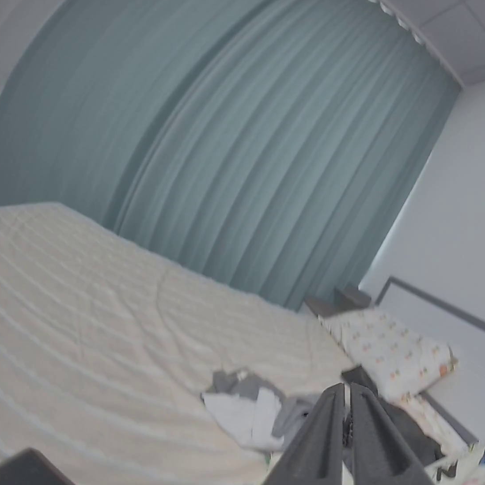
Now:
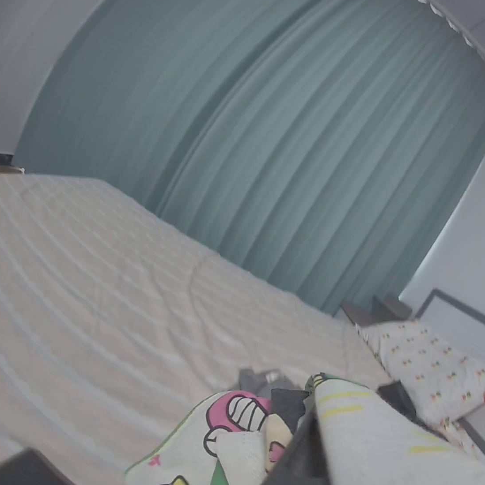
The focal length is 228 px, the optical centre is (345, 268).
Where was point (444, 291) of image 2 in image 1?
[399, 278]
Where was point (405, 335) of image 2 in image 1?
[365, 323]
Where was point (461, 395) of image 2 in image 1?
[418, 372]
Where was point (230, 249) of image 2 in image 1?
[190, 257]
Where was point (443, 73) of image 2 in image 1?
[390, 67]
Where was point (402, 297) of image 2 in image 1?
[361, 286]
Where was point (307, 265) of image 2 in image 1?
[267, 265]
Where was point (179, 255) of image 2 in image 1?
[143, 272]
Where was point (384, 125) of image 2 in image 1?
[333, 123]
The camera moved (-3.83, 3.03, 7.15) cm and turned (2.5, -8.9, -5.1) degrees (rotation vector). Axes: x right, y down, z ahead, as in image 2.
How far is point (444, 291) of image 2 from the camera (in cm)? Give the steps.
In image 1: (399, 278)
Lens distortion: small
Without the rotation = (399, 278) rotated by (-2.5, 8.9, 5.1) degrees = (437, 295)
Disparity in x = 437 − 444 = -7 px, too small to triangulate
Estimated depth ≈ 136.7 cm
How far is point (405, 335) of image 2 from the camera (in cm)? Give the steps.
In image 1: (365, 323)
Lens distortion: small
Without the rotation = (365, 323) rotated by (-2.5, 8.9, 5.1) degrees = (396, 338)
Disparity in x = 396 − 405 = -9 px, too small to triangulate
Estimated depth ≈ 111.7 cm
